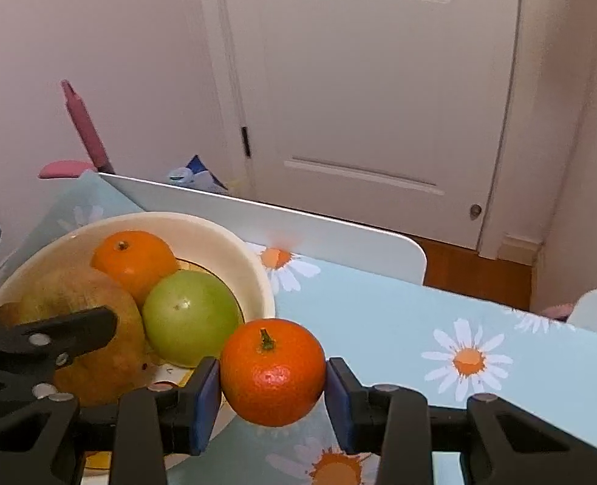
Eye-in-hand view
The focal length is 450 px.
Weighing the point at (x=441, y=22) against the point at (x=55, y=256) for camera distance, the nearer is the point at (x=55, y=256).
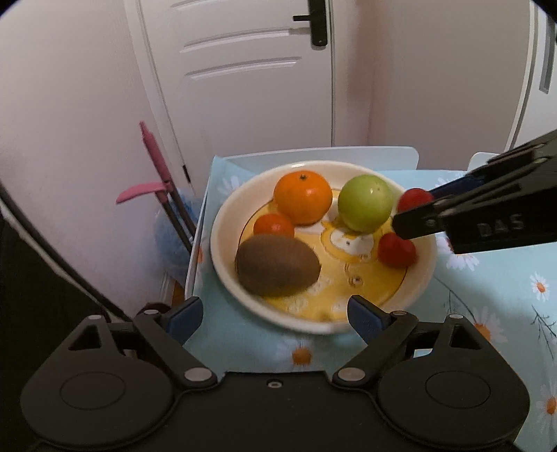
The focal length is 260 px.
Weighing the point at (x=246, y=134) against the point at (x=105, y=185) for camera distance, the nearer is the point at (x=105, y=185).
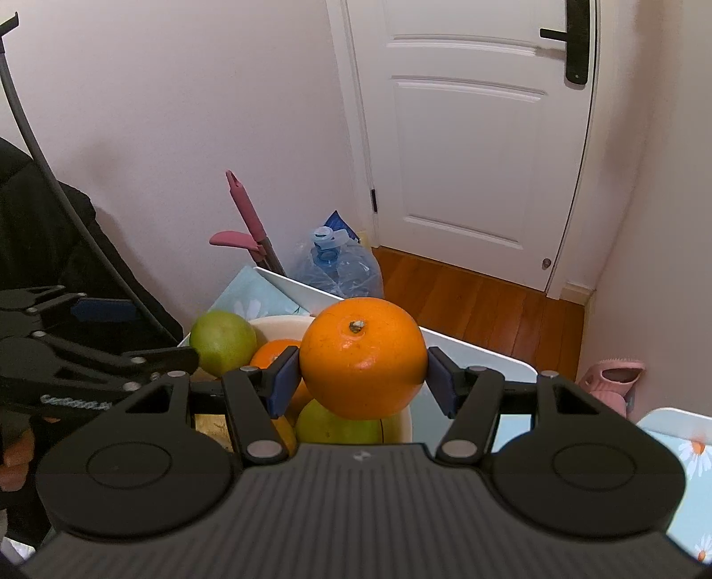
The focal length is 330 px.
Weighing the point at (x=95, y=259) against the point at (x=326, y=53) for camera distance, the nearer is the point at (x=95, y=259).
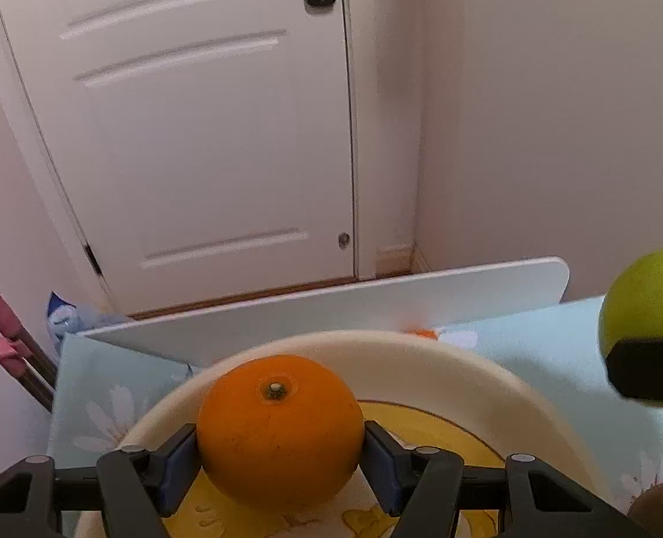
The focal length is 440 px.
Weighing the point at (x=280, y=195) against the point at (x=400, y=38) for camera distance, the nearer is the point at (x=400, y=38).
